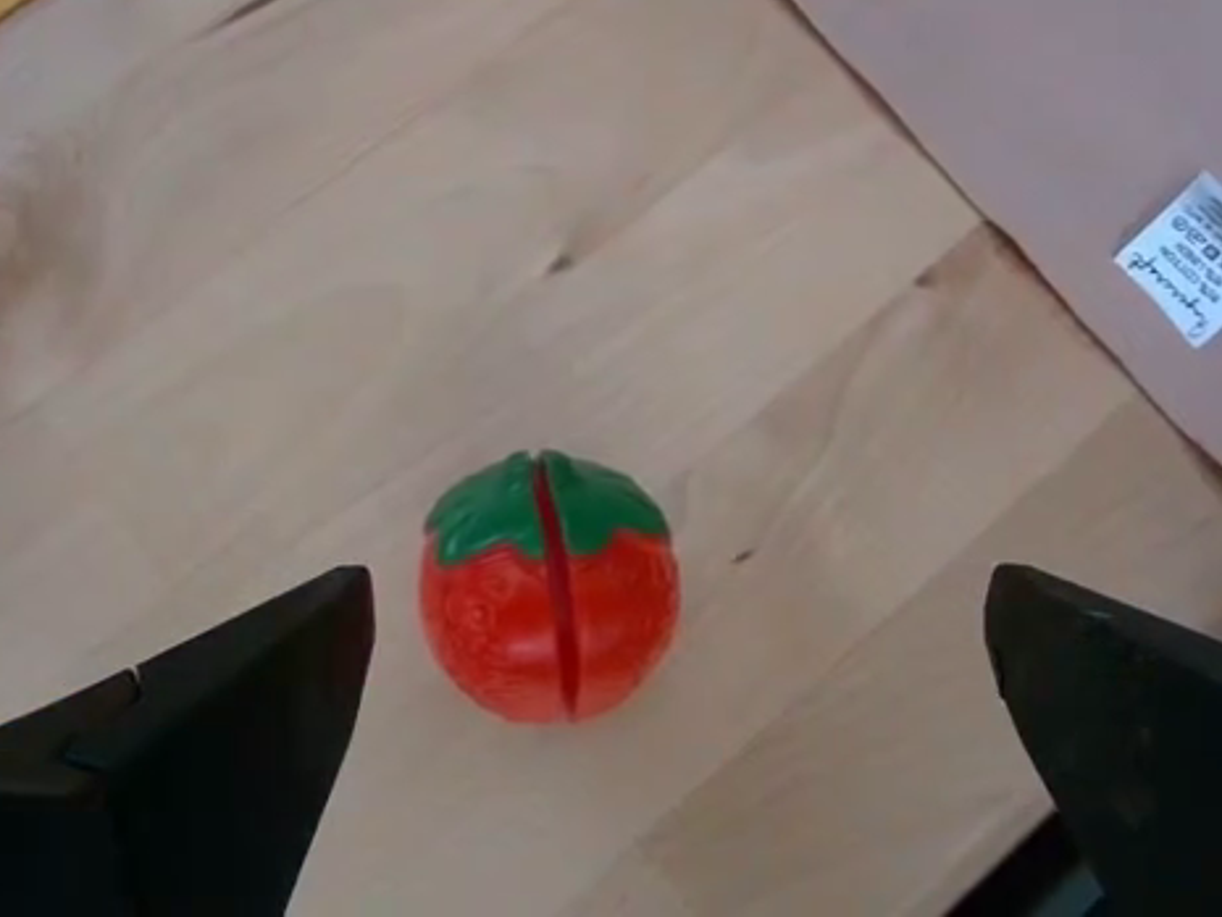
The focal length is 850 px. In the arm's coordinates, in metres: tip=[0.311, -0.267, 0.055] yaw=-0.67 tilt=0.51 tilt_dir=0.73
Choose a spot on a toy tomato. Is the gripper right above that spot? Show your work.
Toy tomato: pixel (550, 592)
Where the gripper would land: (633, 598)
Gap right in the image ≈ -0.013 m
Gap up in the image ≈ 0.000 m
Image right, in the arm's axes = (cos(yaw), sin(yaw)) = (cos(-0.67), sin(-0.67)) = (0.784, -0.621)
Image up, in the arm's axes = (-sin(yaw), cos(yaw)) = (0.621, 0.784)
Move = gap right · image right + gap up · image up = -0.013 · (0.784, -0.621) + 0.000 · (0.621, 0.784) = (-0.010, 0.008) m
Target = tip + move = (0.311, -0.267) + (-0.010, 0.008) = (0.301, -0.259) m
Distance to move = √((-0.010)² + 0.008²) = 0.013 m
Lined up (within 0.02 m)? 0.013 < 0.02, so yes
